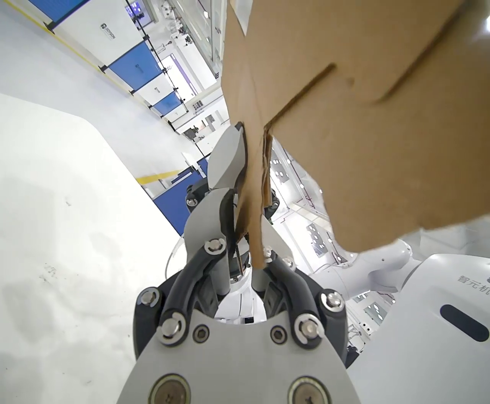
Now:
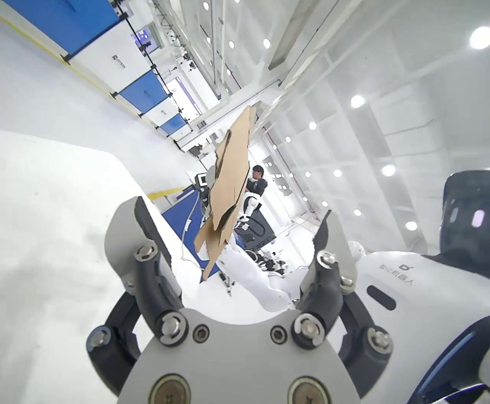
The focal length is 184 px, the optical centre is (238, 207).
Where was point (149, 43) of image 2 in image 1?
[142, 14]
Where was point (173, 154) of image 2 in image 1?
[167, 136]
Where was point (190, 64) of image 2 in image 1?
[186, 38]
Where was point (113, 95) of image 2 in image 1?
[102, 69]
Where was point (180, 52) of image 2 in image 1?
[176, 26]
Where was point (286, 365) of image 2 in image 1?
on the gripper
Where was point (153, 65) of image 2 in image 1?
[145, 36]
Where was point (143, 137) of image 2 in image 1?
[135, 117]
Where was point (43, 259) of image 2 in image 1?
out of view
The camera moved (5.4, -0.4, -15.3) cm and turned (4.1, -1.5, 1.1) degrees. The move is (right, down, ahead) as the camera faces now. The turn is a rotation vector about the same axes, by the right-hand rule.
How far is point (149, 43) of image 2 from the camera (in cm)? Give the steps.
In image 1: (142, 14)
Lens distortion: too large to triangulate
Depth by eye ≈ 503.1 cm
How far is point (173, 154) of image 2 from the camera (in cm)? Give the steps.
In image 1: (167, 136)
Lens distortion: small
With the camera's turn undone = (167, 136) rotated by (-4.1, 1.5, -1.1) degrees = (173, 153)
Parallax in y = 153 - 154 = -1 px, too small to triangulate
Depth by eye ≈ 578.8 cm
